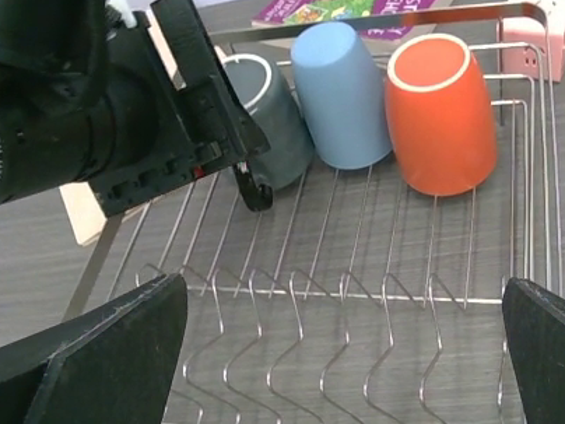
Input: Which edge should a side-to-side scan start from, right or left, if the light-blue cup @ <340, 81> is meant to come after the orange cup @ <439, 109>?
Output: right
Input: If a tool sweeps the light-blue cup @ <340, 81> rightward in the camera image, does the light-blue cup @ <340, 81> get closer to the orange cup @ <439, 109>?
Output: yes
